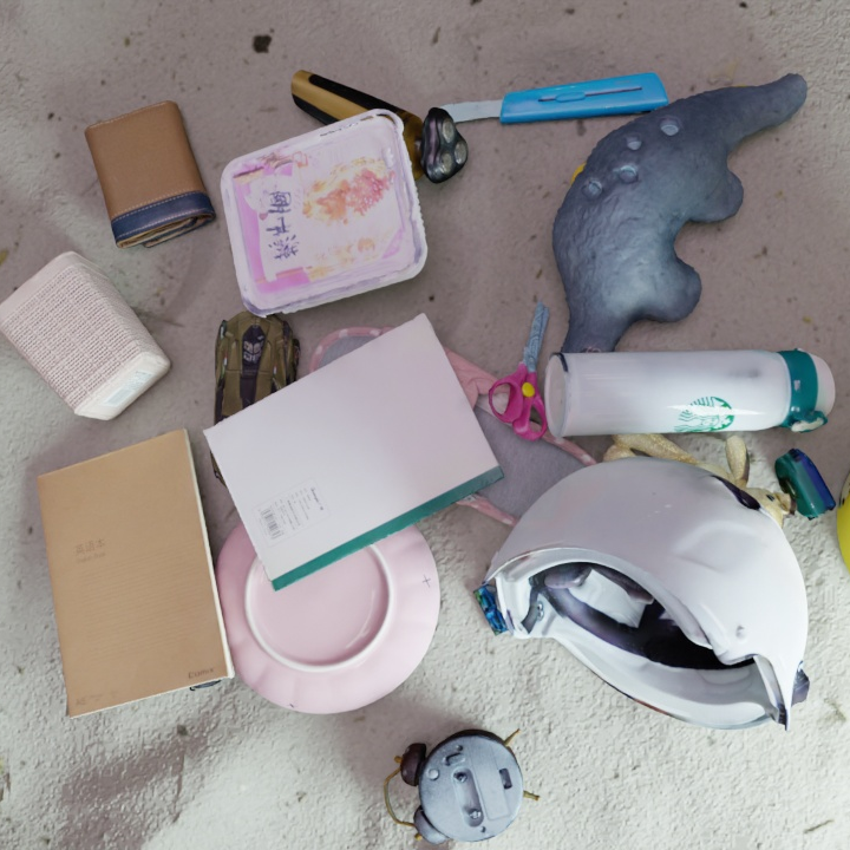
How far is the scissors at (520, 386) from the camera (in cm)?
88.9
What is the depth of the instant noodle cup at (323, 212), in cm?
89.7
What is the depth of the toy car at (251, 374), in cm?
91.9
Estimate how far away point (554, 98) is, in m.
0.93
